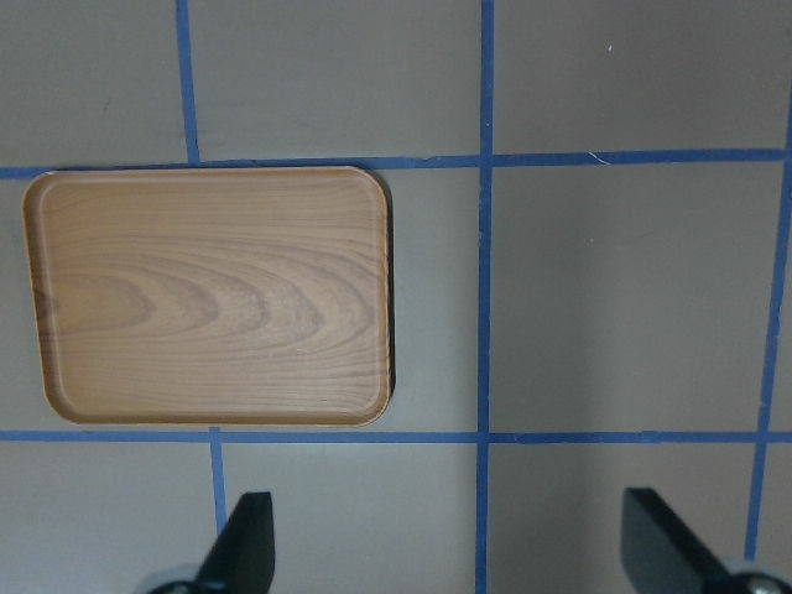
(1) Left/right offset of the tray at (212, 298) with respect to the end effector (inches)? Roughly is fine. Tell me briefly.
Solution: It's 7 in left.
(2) Tool tip moves 7 in along its heading. Still short of the tray afterwards? (yes/no)
Solution: yes
